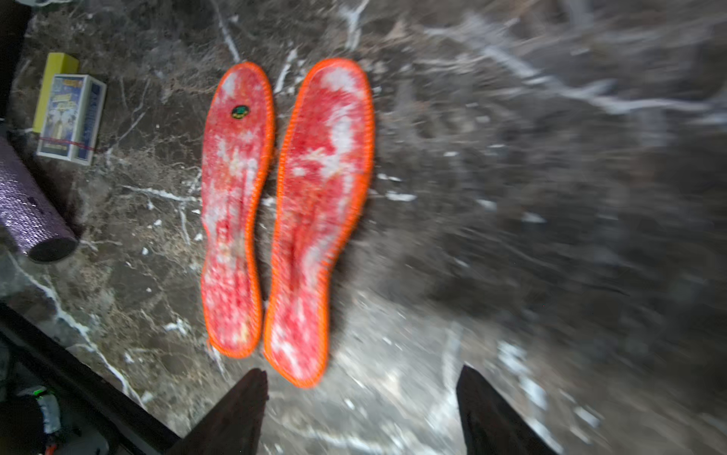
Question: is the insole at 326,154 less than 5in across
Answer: Yes

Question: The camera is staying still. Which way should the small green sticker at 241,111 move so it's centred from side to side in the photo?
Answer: Right

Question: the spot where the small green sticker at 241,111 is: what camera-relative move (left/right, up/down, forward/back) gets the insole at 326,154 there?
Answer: Left 3.0in, then up 1.6in, then forward 0.9in

